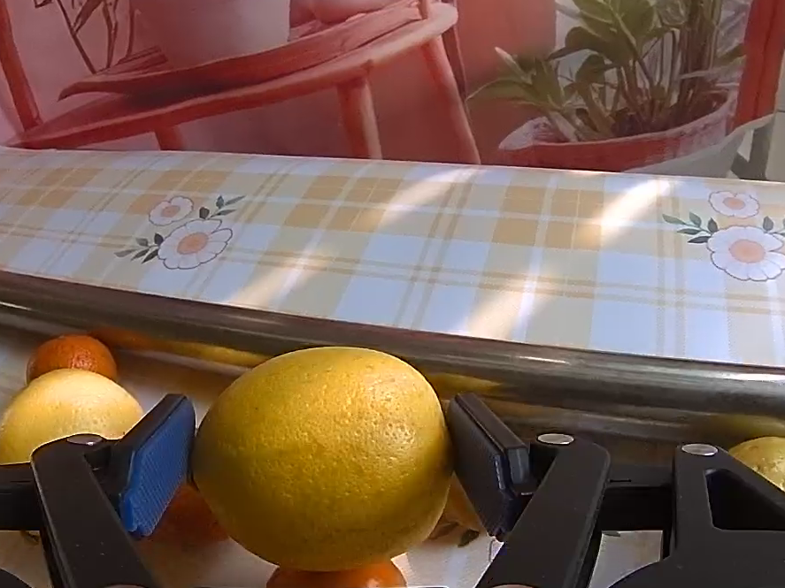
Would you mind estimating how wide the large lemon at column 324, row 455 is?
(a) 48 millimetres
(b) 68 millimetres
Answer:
a
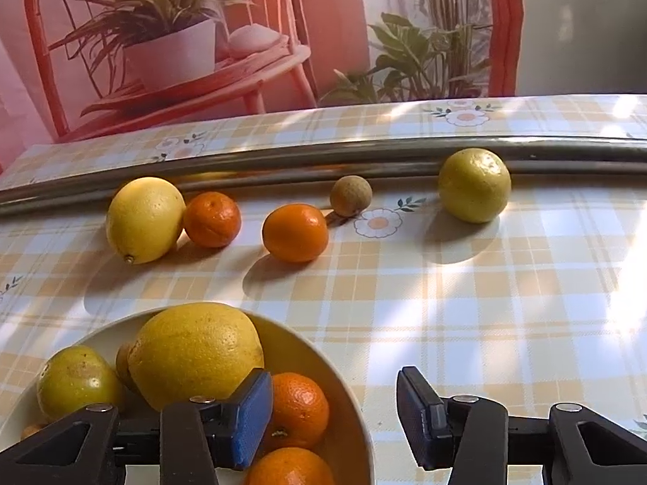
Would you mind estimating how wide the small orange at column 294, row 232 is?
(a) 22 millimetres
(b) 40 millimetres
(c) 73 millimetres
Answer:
b
